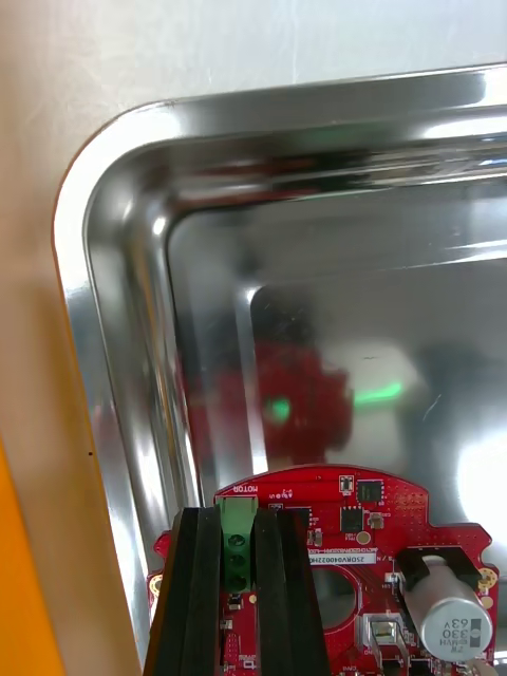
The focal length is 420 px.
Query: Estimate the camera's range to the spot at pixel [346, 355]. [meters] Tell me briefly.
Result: Around 0.162 m.
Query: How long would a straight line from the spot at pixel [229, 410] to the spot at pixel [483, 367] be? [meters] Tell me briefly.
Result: Approximately 0.103 m.
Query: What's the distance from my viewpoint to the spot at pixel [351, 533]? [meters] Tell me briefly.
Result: About 0.117 m.
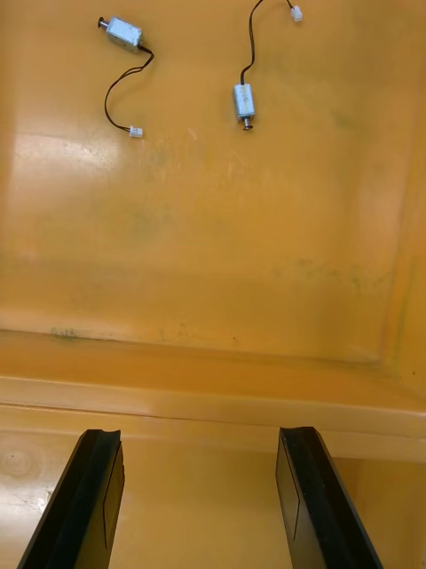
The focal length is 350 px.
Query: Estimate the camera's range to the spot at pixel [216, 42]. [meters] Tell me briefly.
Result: Around 0.229 m.
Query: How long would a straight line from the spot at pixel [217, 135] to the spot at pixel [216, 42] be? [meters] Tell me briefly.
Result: Approximately 0.061 m.
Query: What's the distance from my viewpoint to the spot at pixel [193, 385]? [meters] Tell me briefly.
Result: About 0.191 m.
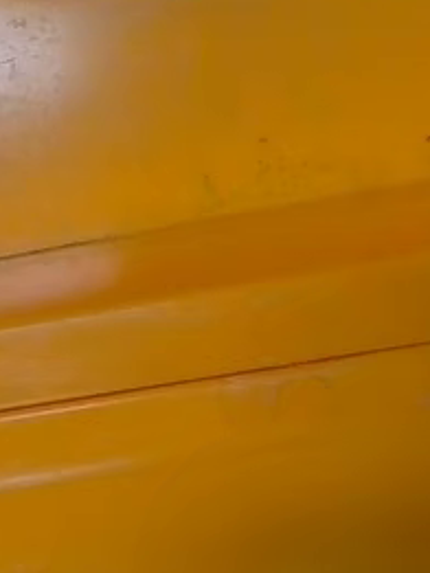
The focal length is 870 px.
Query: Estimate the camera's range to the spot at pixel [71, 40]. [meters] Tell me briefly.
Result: Around 0.200 m.
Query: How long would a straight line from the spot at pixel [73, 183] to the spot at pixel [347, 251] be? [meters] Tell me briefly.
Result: Approximately 0.077 m.
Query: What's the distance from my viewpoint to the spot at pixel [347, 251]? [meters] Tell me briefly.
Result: About 0.156 m.
